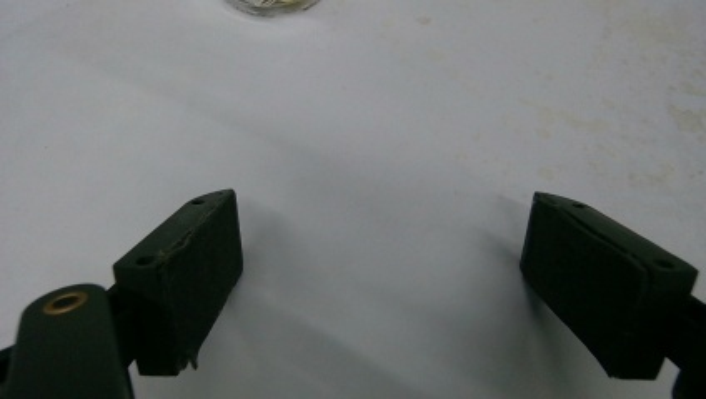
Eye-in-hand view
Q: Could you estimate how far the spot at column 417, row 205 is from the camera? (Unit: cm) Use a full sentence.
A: From the lens, the spot at column 417, row 205 is about 11.2 centimeters away.
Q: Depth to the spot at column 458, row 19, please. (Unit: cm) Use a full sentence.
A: The range from the camera to the spot at column 458, row 19 is 15.2 centimeters.
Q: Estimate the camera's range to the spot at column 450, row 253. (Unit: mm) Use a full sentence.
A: The camera is separated from the spot at column 450, row 253 by 105 millimeters.
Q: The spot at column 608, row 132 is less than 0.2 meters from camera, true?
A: Yep.
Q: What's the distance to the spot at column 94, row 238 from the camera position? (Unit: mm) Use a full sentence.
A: From where the picture was taken, the spot at column 94, row 238 is about 106 millimeters away.
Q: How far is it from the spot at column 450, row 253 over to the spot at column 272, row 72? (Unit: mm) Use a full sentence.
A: Measured point to point, the spot at column 450, row 253 and the spot at column 272, row 72 are 93 millimeters apart.
